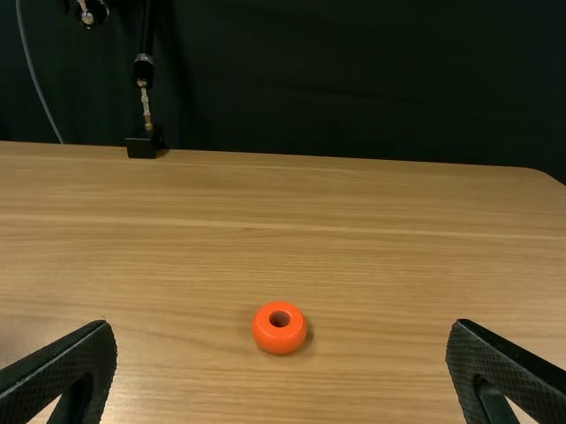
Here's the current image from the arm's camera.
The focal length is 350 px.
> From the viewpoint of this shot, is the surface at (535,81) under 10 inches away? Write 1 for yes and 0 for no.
0
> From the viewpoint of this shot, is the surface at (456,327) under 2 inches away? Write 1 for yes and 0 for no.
0
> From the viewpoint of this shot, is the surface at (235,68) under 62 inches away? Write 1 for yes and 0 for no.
1
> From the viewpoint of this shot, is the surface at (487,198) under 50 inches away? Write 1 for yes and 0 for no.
1
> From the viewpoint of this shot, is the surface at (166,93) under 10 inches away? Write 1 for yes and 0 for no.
0
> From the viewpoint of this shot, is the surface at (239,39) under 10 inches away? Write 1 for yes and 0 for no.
0
